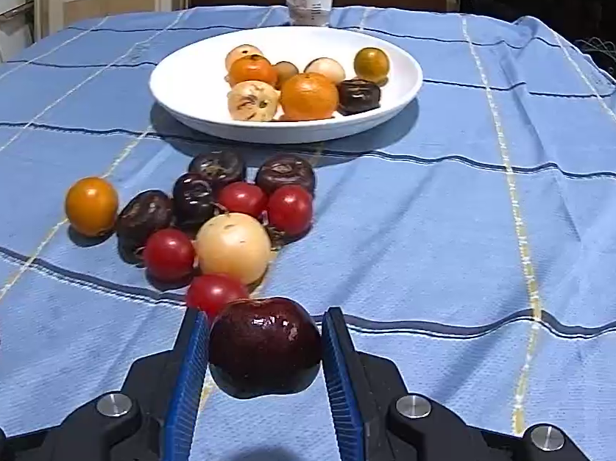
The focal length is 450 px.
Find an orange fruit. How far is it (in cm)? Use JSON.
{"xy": [309, 95], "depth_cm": 34.6}
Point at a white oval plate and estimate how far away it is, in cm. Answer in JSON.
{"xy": [187, 81], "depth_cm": 43.8}
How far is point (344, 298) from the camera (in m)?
0.235
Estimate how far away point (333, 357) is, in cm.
10.0
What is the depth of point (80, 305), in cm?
24.1
